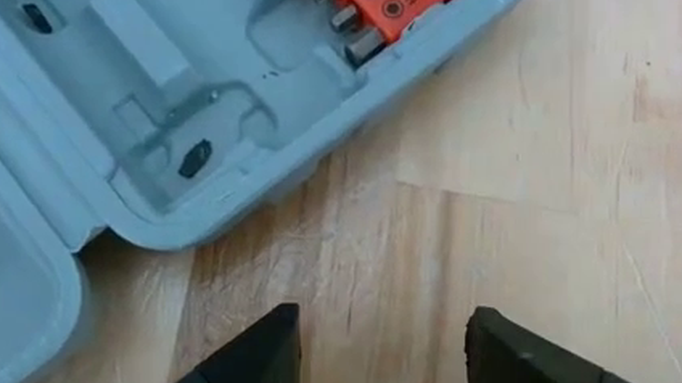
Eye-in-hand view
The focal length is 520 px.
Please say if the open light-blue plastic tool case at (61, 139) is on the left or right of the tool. Left.
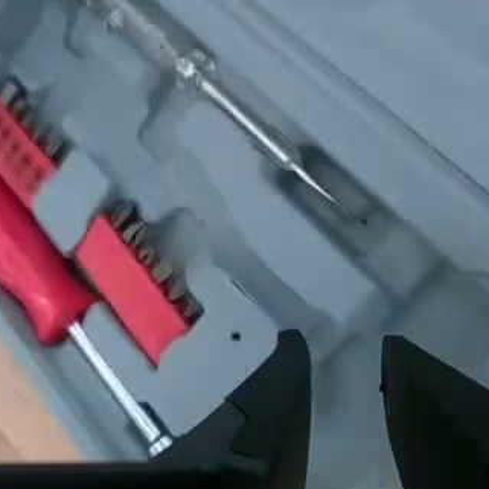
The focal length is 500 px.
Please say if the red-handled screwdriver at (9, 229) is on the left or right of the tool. Left.
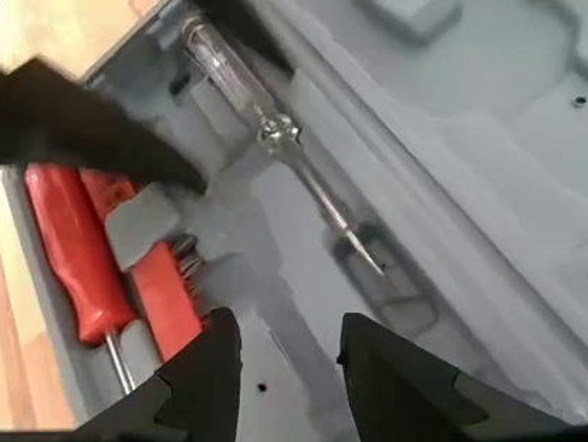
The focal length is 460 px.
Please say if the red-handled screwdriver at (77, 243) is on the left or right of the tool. Left.
